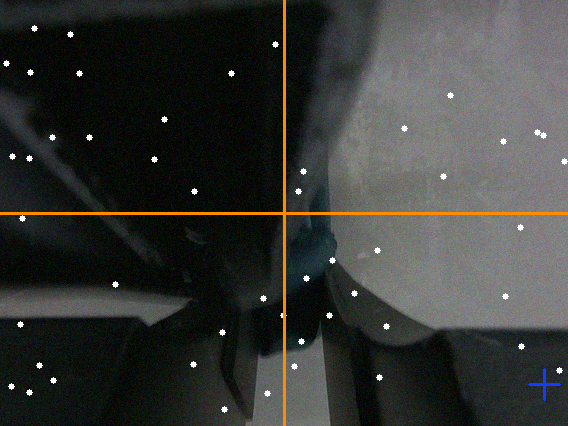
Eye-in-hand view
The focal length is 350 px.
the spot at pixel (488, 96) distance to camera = 13.4 centimetres
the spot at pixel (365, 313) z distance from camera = 8.1 centimetres
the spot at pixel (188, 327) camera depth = 7.1 centimetres
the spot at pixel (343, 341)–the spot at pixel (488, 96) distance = 11.7 centimetres
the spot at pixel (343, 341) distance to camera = 6.9 centimetres
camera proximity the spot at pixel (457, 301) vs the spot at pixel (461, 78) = The spot at pixel (461, 78)
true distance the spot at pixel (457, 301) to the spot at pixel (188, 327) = 13.2 centimetres
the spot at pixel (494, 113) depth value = 13.5 centimetres
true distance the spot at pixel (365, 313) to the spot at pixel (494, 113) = 10.4 centimetres
